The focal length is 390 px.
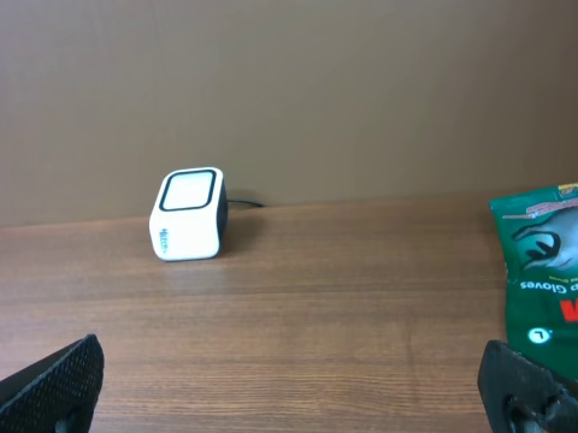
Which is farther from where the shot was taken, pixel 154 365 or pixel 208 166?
pixel 208 166

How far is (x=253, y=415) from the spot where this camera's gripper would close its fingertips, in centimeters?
23.6

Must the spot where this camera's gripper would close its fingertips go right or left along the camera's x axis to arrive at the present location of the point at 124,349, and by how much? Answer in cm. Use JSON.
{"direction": "left", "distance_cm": 16.0}

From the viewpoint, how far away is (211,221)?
49.6 cm

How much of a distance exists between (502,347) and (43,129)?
27.76 inches

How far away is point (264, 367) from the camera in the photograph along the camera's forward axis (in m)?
0.339

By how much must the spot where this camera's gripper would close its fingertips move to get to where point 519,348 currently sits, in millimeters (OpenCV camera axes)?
(189, 74, 223)

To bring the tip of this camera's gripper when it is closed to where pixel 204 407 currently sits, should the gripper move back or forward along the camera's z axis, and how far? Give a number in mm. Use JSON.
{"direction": "forward", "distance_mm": 214}

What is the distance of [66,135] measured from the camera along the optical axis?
0.618 m

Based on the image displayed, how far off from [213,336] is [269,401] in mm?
99

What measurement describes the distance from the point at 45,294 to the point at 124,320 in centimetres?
14.4

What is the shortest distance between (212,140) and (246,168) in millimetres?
68

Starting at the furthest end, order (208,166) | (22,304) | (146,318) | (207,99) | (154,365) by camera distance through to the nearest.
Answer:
(208,166) → (207,99) → (22,304) → (146,318) → (154,365)

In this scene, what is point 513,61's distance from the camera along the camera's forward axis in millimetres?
525

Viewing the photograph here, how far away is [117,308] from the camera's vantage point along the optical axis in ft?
1.442

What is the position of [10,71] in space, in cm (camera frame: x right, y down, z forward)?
(-41.5, -21.6, 57.7)

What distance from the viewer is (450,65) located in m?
0.532

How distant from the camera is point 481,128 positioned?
22.37 inches

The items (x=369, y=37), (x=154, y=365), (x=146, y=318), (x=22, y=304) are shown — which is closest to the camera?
(x=154, y=365)

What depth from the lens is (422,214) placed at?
0.558 metres

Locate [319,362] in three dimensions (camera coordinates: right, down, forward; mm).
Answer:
(27, 126, 337)

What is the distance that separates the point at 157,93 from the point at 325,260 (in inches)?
13.83

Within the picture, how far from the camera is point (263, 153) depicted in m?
0.608

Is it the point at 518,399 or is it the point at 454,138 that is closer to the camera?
the point at 518,399

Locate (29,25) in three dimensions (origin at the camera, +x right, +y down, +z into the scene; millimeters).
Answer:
(-365, -269, 546)

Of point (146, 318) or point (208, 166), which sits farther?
point (208, 166)

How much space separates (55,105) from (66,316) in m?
0.343
